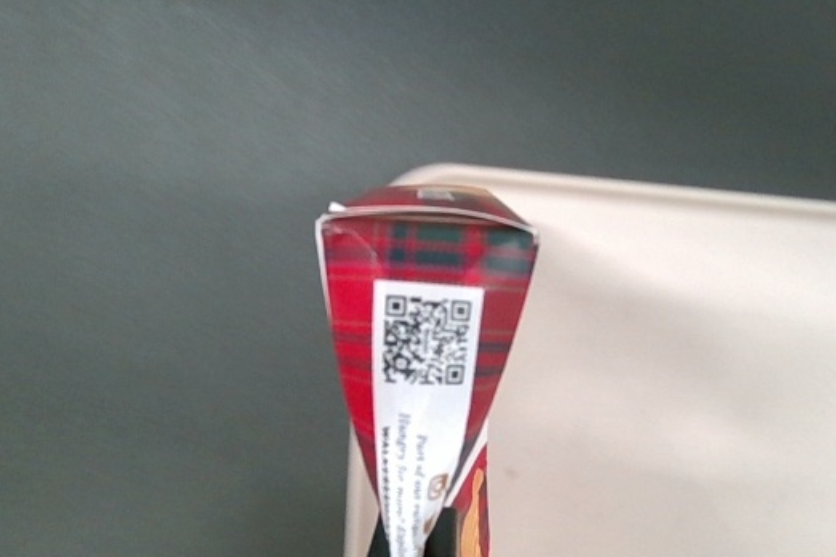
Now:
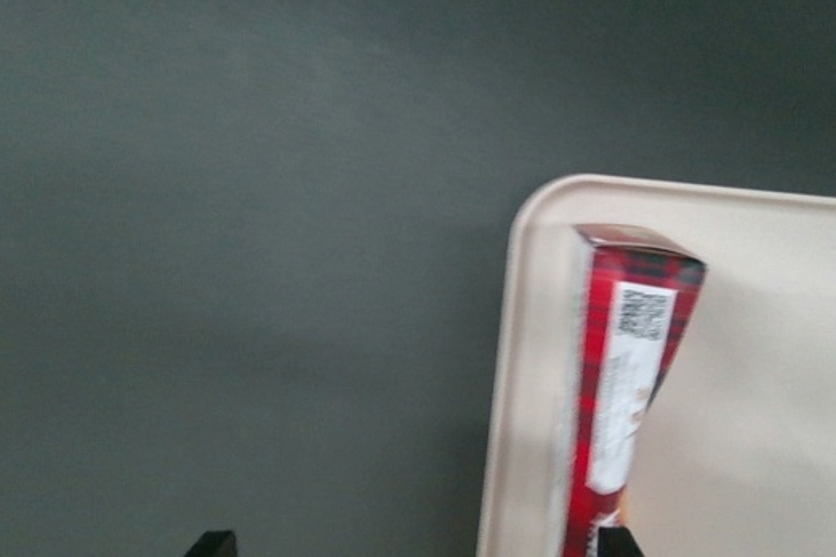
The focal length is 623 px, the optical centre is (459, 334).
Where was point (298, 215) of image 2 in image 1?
[102, 217]
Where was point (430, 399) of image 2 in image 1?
[277, 441]
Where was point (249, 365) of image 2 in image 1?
[48, 406]
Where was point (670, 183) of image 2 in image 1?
[552, 176]
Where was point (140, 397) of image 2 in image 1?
out of view
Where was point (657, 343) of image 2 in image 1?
moved
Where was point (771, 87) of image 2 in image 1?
[665, 63]
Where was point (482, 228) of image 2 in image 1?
hidden
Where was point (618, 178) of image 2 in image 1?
[491, 170]
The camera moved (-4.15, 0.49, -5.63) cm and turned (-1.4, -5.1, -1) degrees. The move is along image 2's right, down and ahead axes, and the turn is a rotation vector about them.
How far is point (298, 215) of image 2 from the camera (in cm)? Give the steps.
In image 1: (102, 217)
Lens distortion: small
Without the rotation = (102, 217) rotated by (1.4, 5.1, 1) degrees = (173, 201)
Shift in x = 173 - 298 = -125 px
Pixels from centre = 173 - 459 = -286 px
Depth = (focal length * move right - pixels from centre * move ahead) / shift = (623 * (-4.15) - (-286) * (-5.63)) / (-125) = (-2585.45 - 1610.18) / (-125) = -4195.63 / (-125) = 33.6 cm
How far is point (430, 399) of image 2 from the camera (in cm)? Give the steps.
In image 1: (277, 441)
Lens distortion: small
Without the rotation = (277, 441) rotated by (1.4, 5.1, 1) degrees = (335, 421)
Shift in x = 335 - 430 = -95 px
Pixels from centre = 335 - 459 = -124 px
Depth = (focal length * move right - pixels from centre * move ahead) / shift = (623 * (-4.15) - (-124) * (-5.63)) / (-95) = (-2585.45 - 698.12) / (-95) = -3283.57 / (-95) = 34.6 cm
